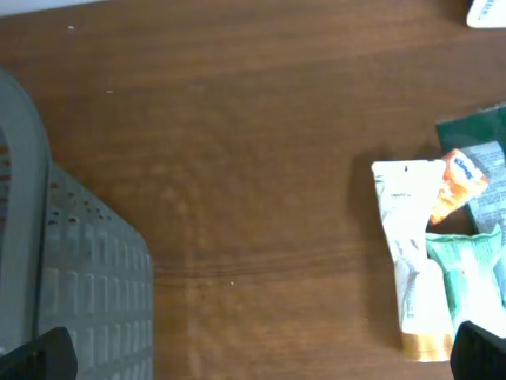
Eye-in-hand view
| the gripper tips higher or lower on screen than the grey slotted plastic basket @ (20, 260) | lower |
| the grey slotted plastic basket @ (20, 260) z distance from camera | 0.169 m |
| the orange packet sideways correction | right by 0.215 m |
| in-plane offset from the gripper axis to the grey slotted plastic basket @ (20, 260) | left by 0.109 m; down by 0.022 m |
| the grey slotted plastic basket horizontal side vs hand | left |
